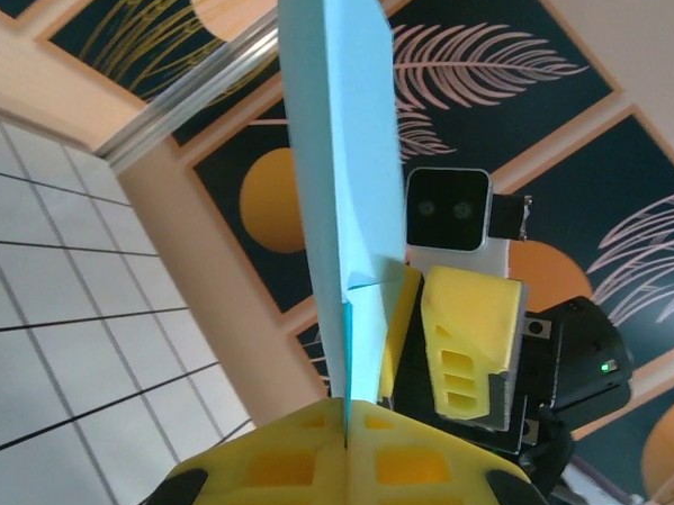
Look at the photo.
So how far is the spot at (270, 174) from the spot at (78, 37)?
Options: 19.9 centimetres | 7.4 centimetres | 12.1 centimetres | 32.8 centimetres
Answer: 32.8 centimetres
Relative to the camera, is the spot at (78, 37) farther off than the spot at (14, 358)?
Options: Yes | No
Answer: Yes
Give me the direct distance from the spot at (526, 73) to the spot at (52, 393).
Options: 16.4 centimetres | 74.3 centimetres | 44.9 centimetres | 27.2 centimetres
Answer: 74.3 centimetres
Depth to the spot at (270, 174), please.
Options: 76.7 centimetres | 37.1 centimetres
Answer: 76.7 centimetres
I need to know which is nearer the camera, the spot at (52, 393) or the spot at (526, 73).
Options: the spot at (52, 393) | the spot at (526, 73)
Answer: the spot at (52, 393)
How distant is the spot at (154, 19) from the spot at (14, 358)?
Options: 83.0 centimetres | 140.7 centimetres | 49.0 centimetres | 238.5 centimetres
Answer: 49.0 centimetres
